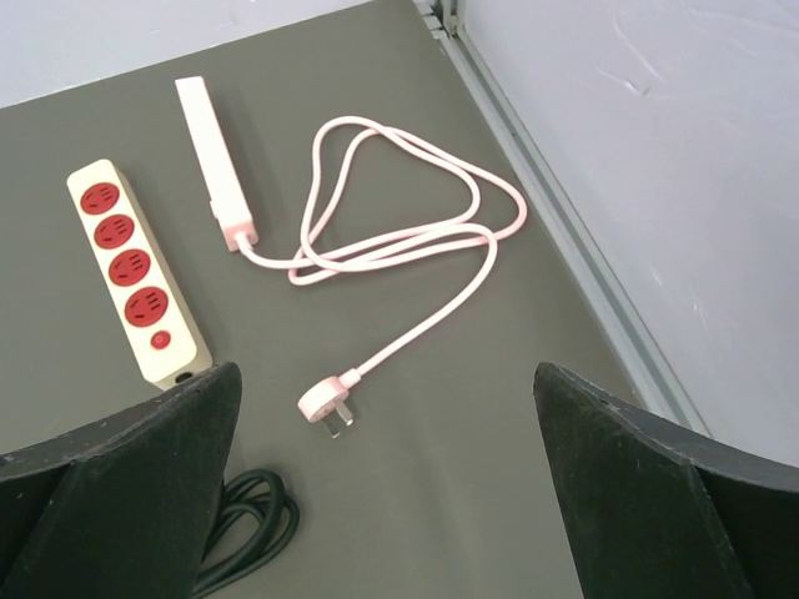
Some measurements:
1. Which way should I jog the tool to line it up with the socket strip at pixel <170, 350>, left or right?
left
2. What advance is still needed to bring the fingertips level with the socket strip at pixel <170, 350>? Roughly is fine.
around 5 inches
